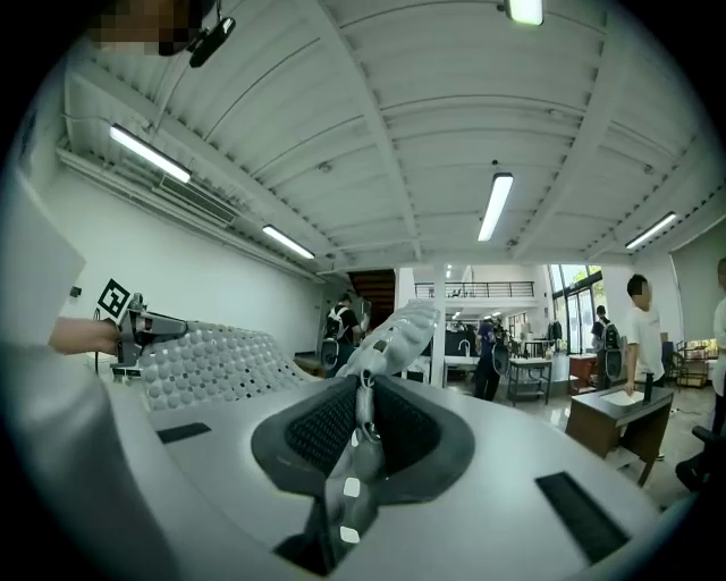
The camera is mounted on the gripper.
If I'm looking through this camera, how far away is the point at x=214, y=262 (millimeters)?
Roughly 2524 mm from the viewpoint.
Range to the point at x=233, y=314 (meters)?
The depth is 2.843 m.
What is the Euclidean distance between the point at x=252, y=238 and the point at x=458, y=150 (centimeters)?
Straight line: 387.0 cm.
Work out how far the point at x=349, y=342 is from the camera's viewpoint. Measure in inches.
Roughly 108.6 in.
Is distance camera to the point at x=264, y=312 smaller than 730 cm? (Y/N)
Y
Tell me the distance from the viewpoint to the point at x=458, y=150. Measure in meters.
Roughly 1.238 m.
